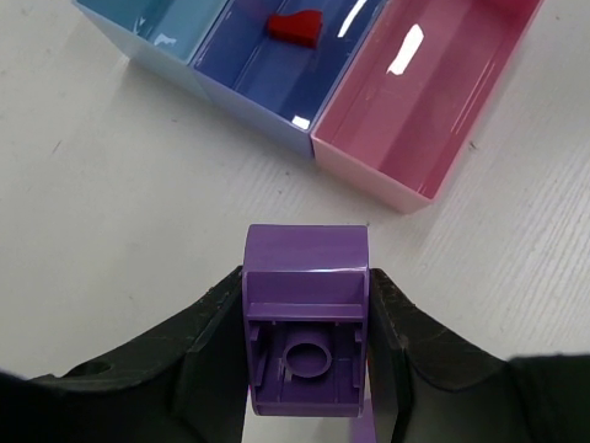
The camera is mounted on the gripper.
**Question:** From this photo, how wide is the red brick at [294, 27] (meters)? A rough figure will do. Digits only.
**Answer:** 0.02

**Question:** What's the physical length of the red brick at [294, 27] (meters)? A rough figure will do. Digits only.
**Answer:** 0.04

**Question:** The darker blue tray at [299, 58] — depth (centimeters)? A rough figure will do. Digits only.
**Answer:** 32

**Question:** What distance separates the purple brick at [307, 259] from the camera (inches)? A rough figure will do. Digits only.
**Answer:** 5

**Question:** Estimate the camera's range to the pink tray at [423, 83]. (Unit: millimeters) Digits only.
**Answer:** 321

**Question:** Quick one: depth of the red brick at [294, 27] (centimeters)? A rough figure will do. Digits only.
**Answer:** 31

